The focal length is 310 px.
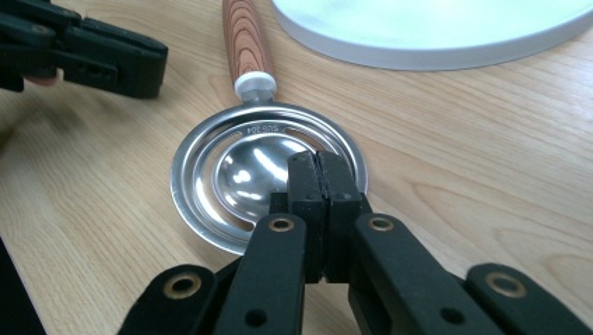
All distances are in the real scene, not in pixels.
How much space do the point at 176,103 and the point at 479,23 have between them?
0.161 metres

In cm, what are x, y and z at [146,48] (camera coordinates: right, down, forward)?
(-7.4, -5.9, 14.9)

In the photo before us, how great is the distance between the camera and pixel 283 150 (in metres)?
0.111

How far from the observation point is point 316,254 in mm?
80

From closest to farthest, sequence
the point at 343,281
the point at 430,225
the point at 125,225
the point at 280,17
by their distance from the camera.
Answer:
the point at 343,281, the point at 430,225, the point at 125,225, the point at 280,17

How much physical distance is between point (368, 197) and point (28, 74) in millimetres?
148

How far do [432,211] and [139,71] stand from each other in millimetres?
143

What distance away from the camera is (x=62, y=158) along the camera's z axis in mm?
160

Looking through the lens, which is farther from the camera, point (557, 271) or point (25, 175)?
point (25, 175)

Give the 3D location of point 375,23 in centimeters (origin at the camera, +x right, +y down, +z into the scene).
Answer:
(4.3, -7.7, 16.2)

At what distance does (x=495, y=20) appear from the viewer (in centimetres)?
14.5

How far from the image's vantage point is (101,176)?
0.148 meters

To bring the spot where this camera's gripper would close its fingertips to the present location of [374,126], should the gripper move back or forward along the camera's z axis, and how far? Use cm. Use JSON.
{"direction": "forward", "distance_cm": 2.4}

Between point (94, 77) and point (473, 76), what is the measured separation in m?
0.175

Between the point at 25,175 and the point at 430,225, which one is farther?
the point at 25,175

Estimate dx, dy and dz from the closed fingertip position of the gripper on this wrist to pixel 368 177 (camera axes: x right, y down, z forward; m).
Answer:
(0.020, -0.002, 0.008)

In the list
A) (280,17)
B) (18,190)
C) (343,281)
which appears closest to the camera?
(343,281)

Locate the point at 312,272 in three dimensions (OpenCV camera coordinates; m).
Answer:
(0.005, 0.029, 0.082)

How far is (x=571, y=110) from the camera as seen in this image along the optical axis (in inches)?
4.83

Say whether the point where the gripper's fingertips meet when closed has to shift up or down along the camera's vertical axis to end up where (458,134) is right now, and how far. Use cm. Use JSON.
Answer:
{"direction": "up", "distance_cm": 2.0}

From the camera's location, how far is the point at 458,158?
0.120 m

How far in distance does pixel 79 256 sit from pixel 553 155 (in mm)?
191

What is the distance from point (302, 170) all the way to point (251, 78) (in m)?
0.064

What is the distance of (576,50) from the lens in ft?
0.460

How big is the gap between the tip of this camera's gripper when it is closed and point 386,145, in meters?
0.038

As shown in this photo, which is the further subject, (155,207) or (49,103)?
(49,103)

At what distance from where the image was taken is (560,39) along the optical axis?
0.464 feet
